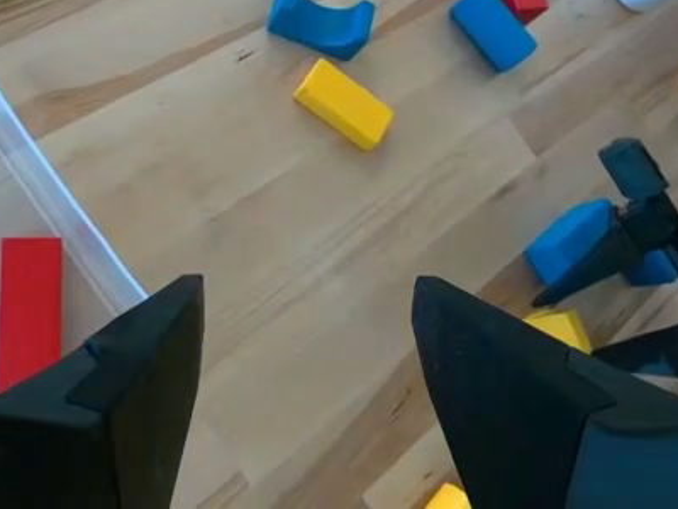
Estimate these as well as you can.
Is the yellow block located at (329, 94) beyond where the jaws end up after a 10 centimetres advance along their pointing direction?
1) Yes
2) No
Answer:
1
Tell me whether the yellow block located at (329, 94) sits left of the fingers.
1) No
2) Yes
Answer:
1
